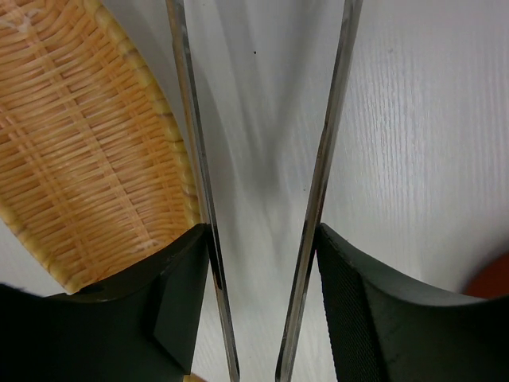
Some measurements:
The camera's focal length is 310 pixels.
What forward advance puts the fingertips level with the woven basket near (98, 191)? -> 3.1 cm
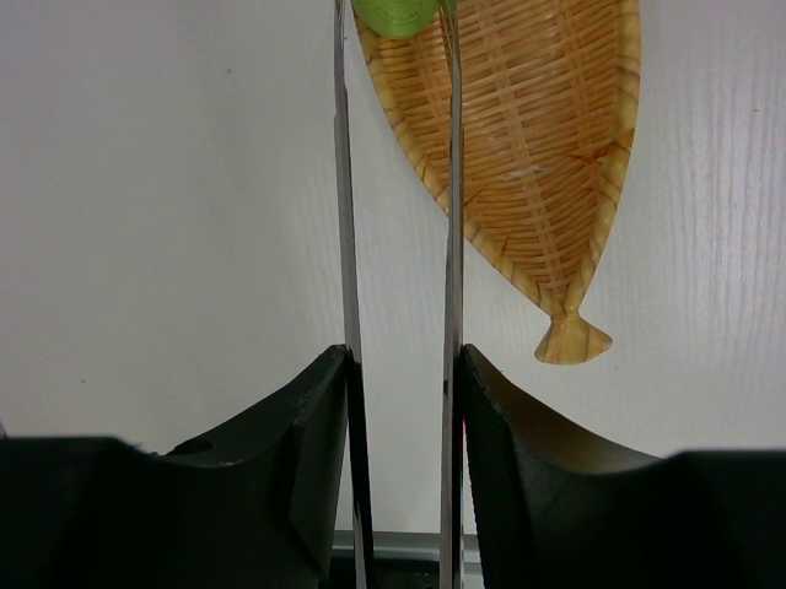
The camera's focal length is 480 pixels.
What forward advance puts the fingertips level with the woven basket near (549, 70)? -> 12.6 cm
